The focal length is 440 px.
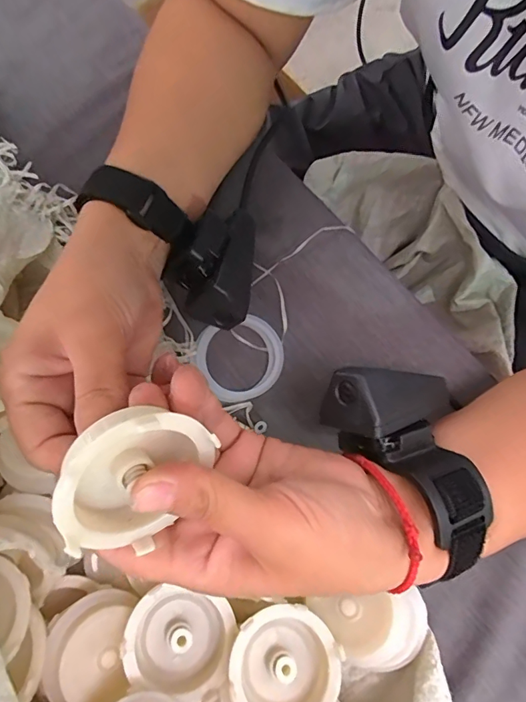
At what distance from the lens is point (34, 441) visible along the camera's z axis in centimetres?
16.6

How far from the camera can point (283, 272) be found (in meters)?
0.31

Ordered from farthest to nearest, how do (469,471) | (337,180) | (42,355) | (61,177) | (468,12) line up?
(337,180)
(61,177)
(468,12)
(469,471)
(42,355)

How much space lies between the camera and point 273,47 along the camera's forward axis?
0.31 m

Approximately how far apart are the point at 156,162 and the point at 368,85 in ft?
1.14

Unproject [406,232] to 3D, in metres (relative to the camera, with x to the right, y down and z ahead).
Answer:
(0.156, -0.130, 0.492)

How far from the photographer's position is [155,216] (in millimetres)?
230

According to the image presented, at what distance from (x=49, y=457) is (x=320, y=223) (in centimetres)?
24.1

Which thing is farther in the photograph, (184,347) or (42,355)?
(184,347)

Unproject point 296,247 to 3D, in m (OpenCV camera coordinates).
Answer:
(0.023, -0.073, 0.313)

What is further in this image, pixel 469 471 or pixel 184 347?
pixel 184 347

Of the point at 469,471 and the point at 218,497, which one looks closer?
the point at 218,497

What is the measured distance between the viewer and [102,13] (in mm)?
359

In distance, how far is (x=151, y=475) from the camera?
145mm

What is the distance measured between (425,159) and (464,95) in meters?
0.17

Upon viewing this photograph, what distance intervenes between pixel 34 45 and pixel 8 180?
0.556 feet

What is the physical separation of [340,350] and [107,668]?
0.742 feet

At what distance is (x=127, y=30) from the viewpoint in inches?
14.03

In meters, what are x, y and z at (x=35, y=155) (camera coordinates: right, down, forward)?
(-0.178, -0.151, 0.332)

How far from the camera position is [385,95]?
1.534ft

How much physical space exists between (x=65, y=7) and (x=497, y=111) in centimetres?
34.8

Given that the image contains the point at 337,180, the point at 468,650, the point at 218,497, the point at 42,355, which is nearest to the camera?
the point at 218,497

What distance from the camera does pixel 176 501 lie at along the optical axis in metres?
0.15
